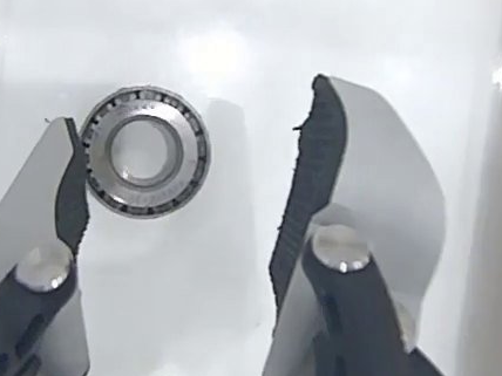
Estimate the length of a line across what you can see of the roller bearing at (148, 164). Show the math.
Actual size ≈ 3.8 cm
Edges: (137, 87), (157, 217)
Size in the image = √((157 − 137)² + (217 − 87)²) = 132 px
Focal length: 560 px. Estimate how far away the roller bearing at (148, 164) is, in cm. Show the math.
Distance = focal length × actual size ÷ size in the image = 560 × 3.8 ÷ 132 = 16.1 cm
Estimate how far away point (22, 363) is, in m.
0.077
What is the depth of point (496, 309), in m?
0.175
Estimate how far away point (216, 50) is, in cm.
17.4
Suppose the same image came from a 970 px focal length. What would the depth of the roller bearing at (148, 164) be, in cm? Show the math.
Distance = focal length × actual size ÷ size in the image = 970 × 3.8 ÷ 132 = 27.9 cm
